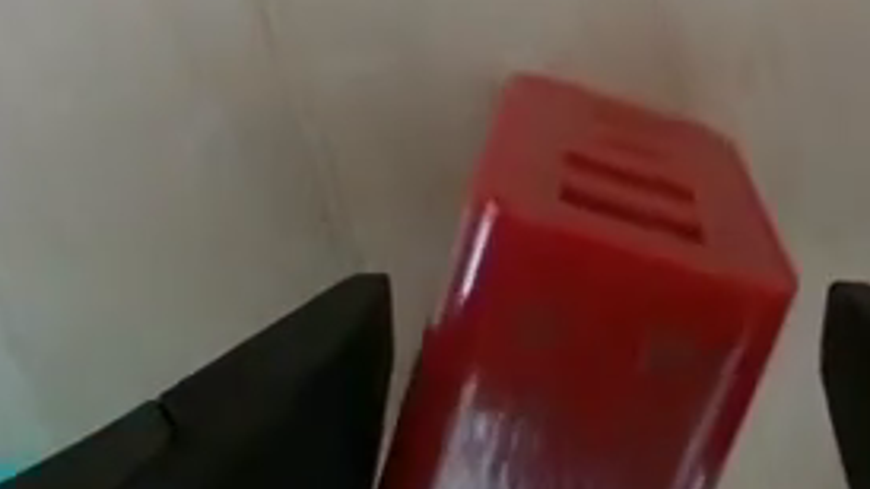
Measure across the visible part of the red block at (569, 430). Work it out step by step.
Actual size ≈ 2.5 cm
Edges: (414, 381), (717, 477)
Size in the image = √((717 - 414)² + (477 - 381)²) = 318 px
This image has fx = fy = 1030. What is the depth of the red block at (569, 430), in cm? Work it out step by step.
Depth = focal length · actual size / size in the image = 1030 · 2.5 / 318 = 8.1 cm
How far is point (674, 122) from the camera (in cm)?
11.7
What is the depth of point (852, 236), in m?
0.122
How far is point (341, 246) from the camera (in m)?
0.128
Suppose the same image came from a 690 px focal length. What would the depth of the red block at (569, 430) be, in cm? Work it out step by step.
Depth = focal length · actual size / size in the image = 690 · 2.5 / 318 = 5.4 cm
